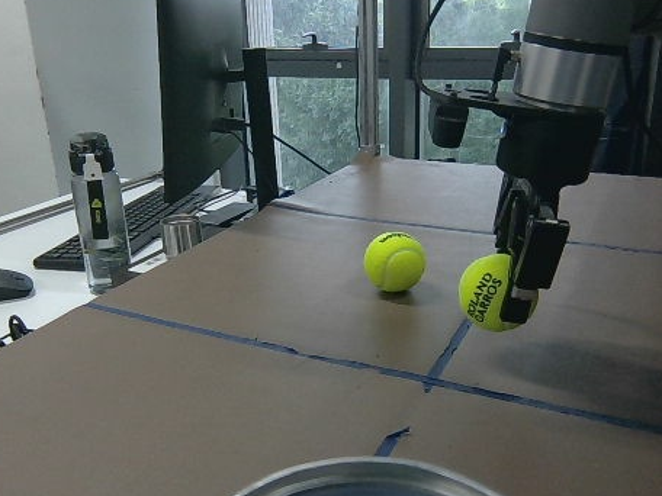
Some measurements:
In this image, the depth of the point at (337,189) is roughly 46.5 inches.
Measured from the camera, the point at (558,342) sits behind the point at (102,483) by 6.8 inches.
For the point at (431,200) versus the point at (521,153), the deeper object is the point at (431,200).
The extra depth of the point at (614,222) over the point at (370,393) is 15.8 inches.
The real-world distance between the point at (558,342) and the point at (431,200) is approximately 19.4 inches.
